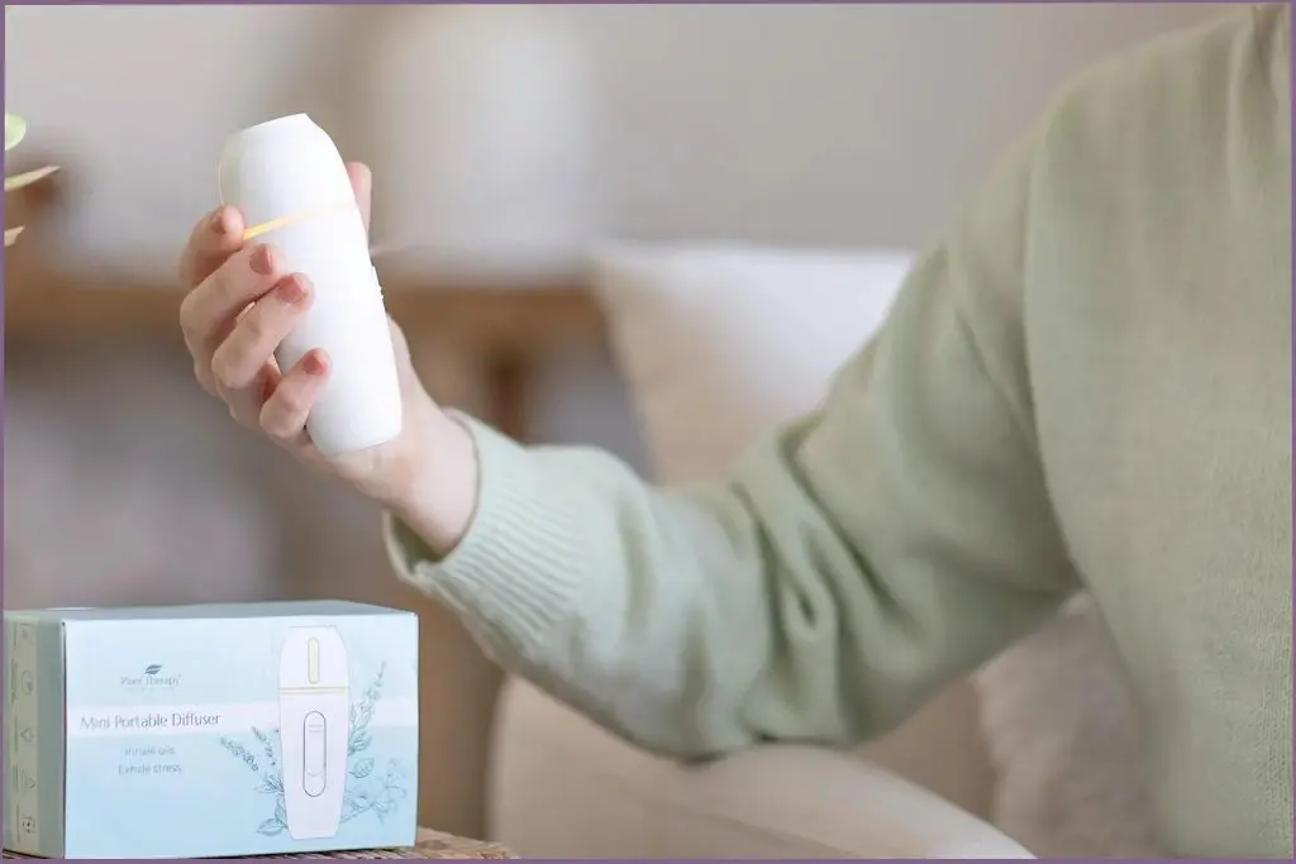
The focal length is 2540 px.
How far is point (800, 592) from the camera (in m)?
1.38
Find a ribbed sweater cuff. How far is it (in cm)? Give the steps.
Pixel: (500, 549)
Edges: (495, 650), (505, 438)
Size in pixels = sqrt((505 - 495)^2 + (650 - 438)^2) = 212 px
Actual size ≈ 10.4 cm
Distance from the camera = focal length * actual size / size in pixels = 2540 * 10.4 / 212 = 124.6 cm
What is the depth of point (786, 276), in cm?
164.2
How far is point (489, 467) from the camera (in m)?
1.22
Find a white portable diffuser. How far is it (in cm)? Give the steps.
Pixel: (336, 267)
Edges: (271, 122), (375, 443)
Size in pixels = sqrt((375 - 271)^2 + (443 - 122)^2) = 337 px
Actual size ≈ 13.4 cm
Distance from the camera = focal length * actual size / size in pixels = 2540 * 13.4 / 337 = 101.0 cm
